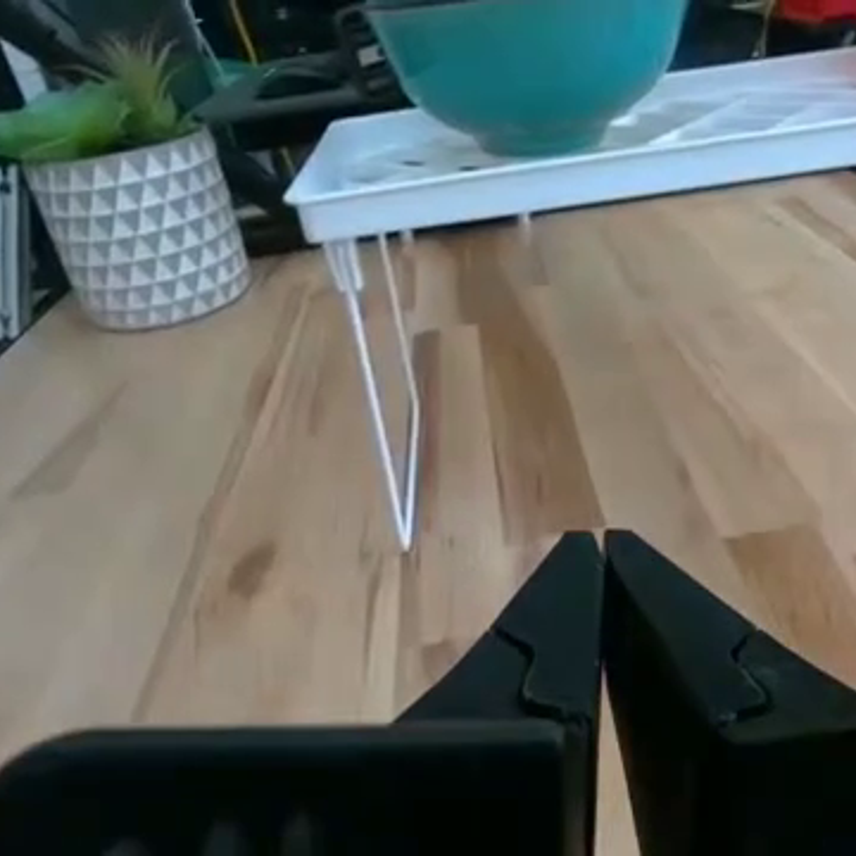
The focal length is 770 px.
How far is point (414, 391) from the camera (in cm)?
44.0
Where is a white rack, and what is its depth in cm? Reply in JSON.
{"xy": [733, 103], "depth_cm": 32.3}
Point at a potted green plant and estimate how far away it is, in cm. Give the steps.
Position in the image: (115, 153)
Edge pixels: (53, 239), (213, 145)
Apparent size = √((213 − 53)² + (239 − 145)²) = 186 px
Actual size ≈ 13.3 cm
Distance = focal length × actual size ÷ apparent size = 770 × 13.3 ÷ 186 = 55.1 cm
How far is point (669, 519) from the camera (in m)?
0.328
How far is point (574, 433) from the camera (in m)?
0.395
